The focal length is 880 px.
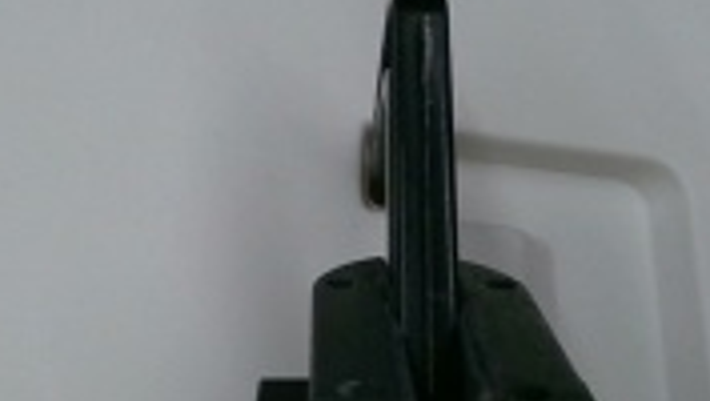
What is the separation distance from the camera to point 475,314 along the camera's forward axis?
91mm

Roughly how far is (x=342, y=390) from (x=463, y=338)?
0.69 inches

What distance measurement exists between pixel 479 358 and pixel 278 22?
9.8 centimetres

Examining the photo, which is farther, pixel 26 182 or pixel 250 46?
pixel 250 46

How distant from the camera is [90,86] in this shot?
146 millimetres

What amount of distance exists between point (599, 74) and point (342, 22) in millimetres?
51

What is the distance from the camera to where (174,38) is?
0.512ft

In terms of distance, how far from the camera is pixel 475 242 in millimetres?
157

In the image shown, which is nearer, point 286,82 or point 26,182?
point 26,182

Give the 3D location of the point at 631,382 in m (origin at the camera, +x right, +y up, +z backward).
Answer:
(0.048, -0.032, -0.153)

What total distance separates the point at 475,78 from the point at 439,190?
0.074m

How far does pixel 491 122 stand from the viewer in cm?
16.3

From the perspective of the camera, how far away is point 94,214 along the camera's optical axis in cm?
13.3

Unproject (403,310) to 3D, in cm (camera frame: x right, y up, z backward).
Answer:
(0.5, -1.2, -9.3)

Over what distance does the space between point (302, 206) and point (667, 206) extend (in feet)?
0.237

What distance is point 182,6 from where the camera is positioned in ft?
0.526

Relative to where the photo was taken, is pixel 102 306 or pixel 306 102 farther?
pixel 306 102

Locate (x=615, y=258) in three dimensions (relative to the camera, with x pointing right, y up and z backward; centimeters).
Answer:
(4.9, -1.1, -16.5)

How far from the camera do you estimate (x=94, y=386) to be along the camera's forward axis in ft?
0.385

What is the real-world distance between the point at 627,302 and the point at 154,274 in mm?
87

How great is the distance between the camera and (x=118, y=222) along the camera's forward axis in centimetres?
13.3
